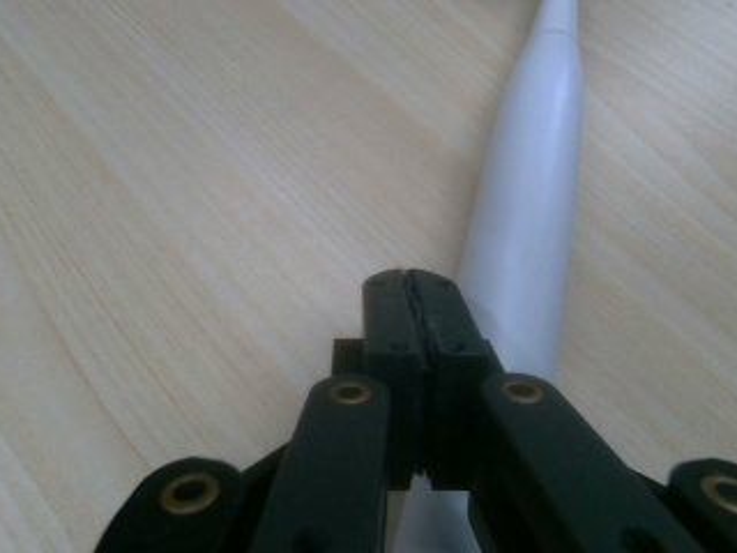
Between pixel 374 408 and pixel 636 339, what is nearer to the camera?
pixel 374 408

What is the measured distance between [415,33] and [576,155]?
2.86 inches

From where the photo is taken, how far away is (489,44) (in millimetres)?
176

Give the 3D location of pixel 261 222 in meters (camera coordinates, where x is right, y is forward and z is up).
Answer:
(-0.030, 0.142, 0.015)

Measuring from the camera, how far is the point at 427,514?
0.09 meters

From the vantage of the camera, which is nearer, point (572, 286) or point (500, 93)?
point (572, 286)

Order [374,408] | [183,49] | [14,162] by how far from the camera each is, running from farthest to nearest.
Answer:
[183,49] → [14,162] → [374,408]

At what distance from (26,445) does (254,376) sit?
5.5cm

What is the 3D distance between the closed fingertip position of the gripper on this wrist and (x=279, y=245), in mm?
44

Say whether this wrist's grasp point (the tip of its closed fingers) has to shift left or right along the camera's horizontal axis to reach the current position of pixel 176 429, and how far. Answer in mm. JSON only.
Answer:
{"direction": "left", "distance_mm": 52}

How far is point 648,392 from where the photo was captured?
0.13m

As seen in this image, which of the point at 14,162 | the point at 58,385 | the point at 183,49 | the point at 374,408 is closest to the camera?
the point at 374,408

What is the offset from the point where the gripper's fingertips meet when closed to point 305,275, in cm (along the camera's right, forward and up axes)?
(-2.4, 2.4, 0.7)

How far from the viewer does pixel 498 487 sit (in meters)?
0.07

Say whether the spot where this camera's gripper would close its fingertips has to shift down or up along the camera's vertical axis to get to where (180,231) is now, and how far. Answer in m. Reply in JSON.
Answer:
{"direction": "up", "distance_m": 0.019}

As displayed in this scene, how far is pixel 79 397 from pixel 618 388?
0.443ft

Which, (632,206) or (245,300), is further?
(632,206)

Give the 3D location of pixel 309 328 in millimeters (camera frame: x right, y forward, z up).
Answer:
(-15, 130, -13)

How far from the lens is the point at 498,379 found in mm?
73

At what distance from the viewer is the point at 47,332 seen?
0.412 feet

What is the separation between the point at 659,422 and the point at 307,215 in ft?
0.35

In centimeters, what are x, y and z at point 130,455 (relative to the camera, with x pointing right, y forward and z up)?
(-5.6, 11.5, -4.2)

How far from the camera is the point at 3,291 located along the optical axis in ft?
0.42

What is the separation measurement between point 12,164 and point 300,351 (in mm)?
103

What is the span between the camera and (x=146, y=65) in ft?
0.53

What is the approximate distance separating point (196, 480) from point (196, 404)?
0.223 feet

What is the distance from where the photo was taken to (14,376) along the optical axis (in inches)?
4.75
